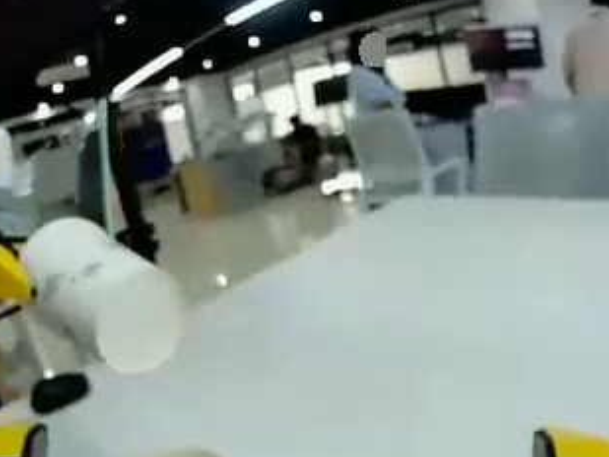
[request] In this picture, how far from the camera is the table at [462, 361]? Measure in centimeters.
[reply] Close to 43.7 cm.
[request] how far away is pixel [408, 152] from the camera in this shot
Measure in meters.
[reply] The depth is 2.099 m.
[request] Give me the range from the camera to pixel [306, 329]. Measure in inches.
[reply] I'd say 23.1 in.
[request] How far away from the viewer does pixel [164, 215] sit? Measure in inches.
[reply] Roughly 228.9 in from the viewpoint.
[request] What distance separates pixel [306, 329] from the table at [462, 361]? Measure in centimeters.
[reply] It's about 23.2 cm.
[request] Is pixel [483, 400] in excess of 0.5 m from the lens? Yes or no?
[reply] no
